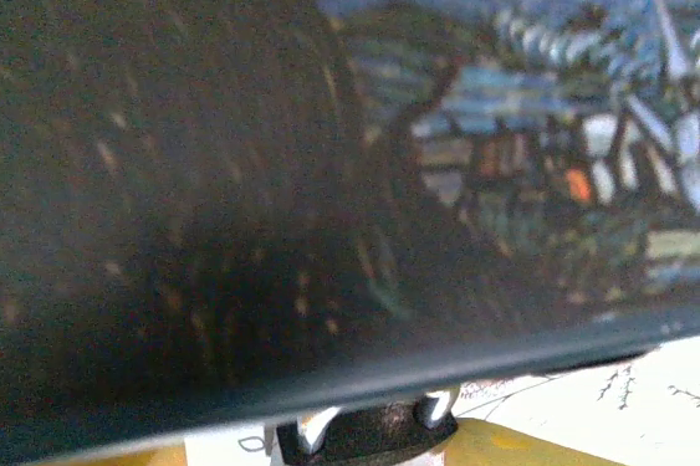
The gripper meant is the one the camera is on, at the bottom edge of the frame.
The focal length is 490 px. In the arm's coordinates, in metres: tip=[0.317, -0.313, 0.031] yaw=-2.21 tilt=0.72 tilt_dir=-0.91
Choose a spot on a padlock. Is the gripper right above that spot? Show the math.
Padlock: pixel (362, 445)
Where the gripper would land: (315, 446)
Offset right in the image ≈ 0.004 m
Offset up in the image ≈ 0.002 m
Image right, in the arm's axes = (cos(yaw), sin(yaw)) = (cos(-2.21), sin(-2.21)) = (-0.597, -0.803)
Image up, in the arm's axes = (-sin(yaw), cos(yaw)) = (0.803, -0.597)
Move = offset right × image right + offset up × image up = 0.004 × (-0.597, -0.803) + 0.002 × (0.803, -0.597) = (-0.001, -0.004) m
Target = tip + move = (0.317, -0.313) + (-0.001, -0.004) = (0.316, -0.317) m
Length of the move = √((-0.001)² + (-0.004)²) = 0.004 m
Lined up (within 0.02 m)? 0.004 < 0.02, so yes
